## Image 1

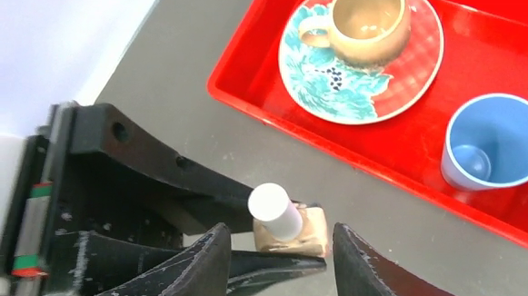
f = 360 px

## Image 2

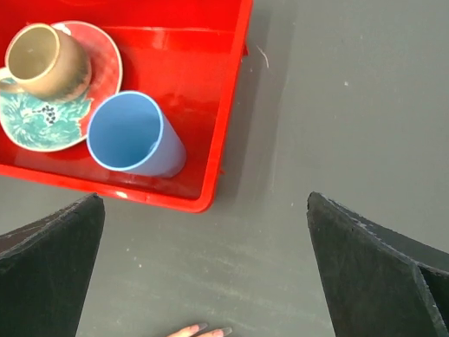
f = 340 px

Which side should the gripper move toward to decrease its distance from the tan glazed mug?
left
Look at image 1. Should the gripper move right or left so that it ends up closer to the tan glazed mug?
right
